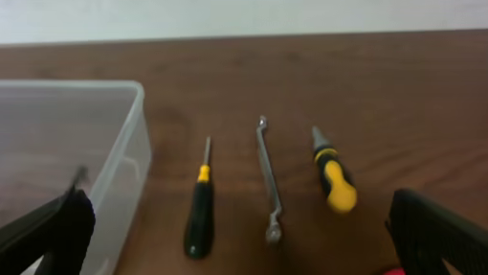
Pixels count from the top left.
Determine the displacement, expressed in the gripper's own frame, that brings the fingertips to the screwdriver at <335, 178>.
Move 0.10 m right, 0.13 m down and 0.18 m forward.
